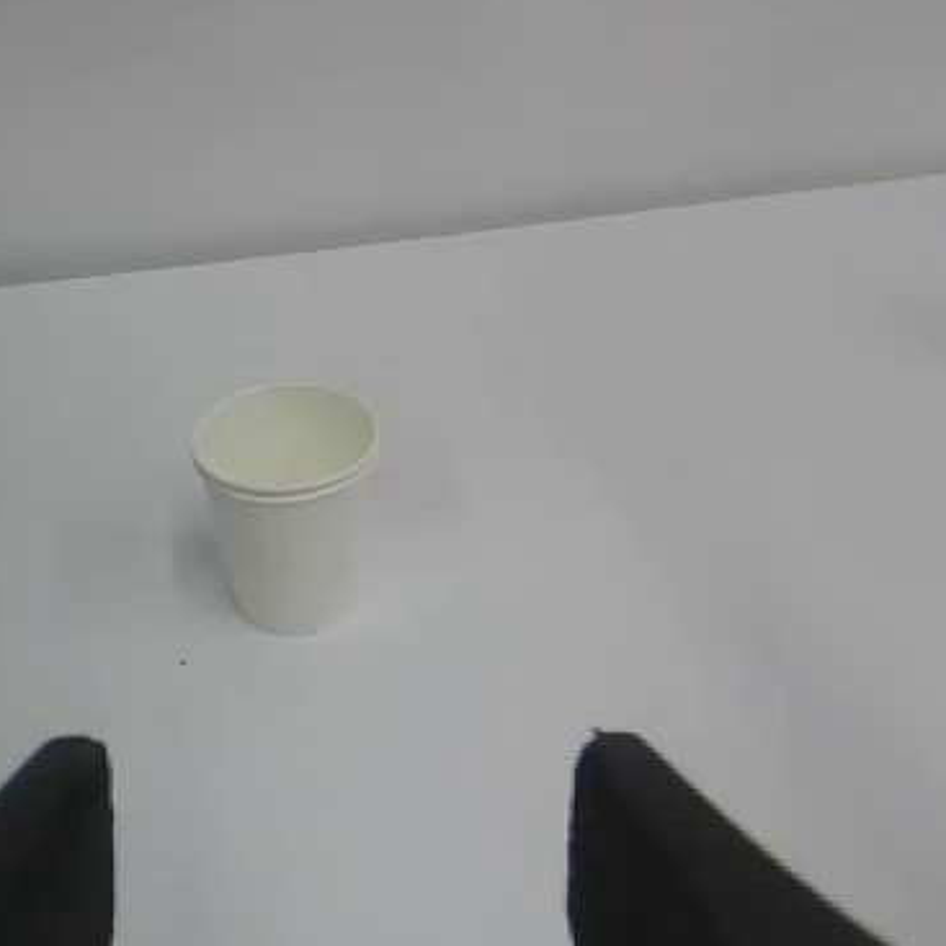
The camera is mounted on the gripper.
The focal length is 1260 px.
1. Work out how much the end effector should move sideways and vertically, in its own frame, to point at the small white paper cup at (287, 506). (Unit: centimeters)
Left by 1.6 cm, down by 10.3 cm.
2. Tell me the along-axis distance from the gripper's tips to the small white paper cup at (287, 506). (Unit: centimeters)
34.8 cm.
